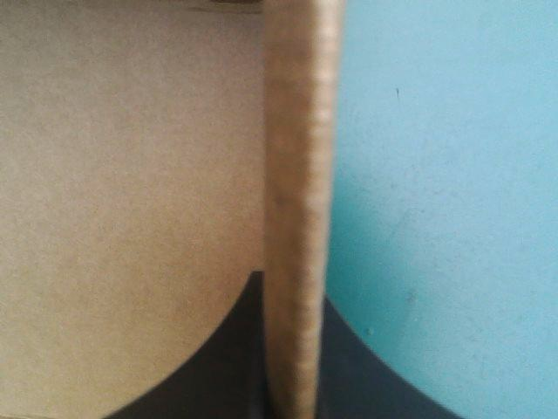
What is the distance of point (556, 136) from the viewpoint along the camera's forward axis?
0.29m

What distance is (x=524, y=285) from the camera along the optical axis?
11.16 inches

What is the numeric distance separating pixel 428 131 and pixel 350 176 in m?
0.06

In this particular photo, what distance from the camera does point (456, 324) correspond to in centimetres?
29.0

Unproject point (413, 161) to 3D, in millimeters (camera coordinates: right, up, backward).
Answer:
(96, 20, -307)

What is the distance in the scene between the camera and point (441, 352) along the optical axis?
0.950ft

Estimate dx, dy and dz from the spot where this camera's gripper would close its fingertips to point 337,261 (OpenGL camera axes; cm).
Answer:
(4.2, -2.0, -18.9)

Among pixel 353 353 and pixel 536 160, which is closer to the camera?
pixel 353 353

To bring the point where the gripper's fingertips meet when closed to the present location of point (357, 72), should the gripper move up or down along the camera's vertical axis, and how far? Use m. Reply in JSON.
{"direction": "up", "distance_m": 0.119}

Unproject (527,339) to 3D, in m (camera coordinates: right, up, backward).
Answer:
(0.160, -0.096, -0.280)

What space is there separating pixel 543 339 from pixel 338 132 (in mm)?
191

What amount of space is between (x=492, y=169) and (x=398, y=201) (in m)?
0.07

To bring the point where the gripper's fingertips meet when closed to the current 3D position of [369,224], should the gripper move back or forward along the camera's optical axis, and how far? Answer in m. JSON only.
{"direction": "forward", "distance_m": 0.187}

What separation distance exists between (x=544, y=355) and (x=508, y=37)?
213mm

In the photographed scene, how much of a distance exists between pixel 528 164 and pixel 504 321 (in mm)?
105

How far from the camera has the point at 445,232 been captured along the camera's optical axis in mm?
297

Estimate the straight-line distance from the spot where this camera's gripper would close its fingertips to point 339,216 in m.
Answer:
0.20

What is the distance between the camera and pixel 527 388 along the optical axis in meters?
0.28

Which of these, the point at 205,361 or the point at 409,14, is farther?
the point at 409,14

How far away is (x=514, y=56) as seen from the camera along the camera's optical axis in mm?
299

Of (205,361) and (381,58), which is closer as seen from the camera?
(205,361)

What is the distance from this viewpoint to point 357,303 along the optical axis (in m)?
0.30

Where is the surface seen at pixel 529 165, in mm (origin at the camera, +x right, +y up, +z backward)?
(168, 16, -290)

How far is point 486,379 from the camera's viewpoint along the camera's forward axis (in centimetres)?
28.2
